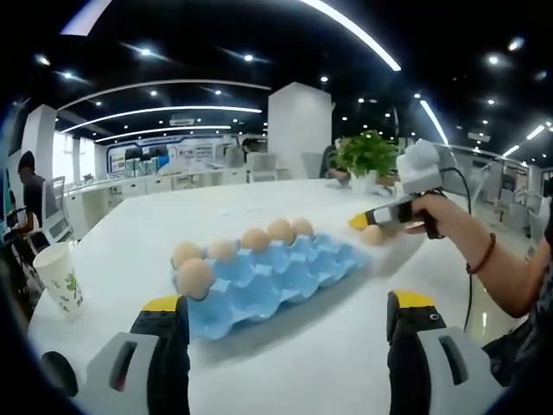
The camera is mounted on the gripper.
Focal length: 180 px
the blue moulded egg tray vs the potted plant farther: potted plant
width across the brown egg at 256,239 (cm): 3.6
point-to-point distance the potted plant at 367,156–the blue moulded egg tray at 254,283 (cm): 82.7
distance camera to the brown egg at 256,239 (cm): 24.1
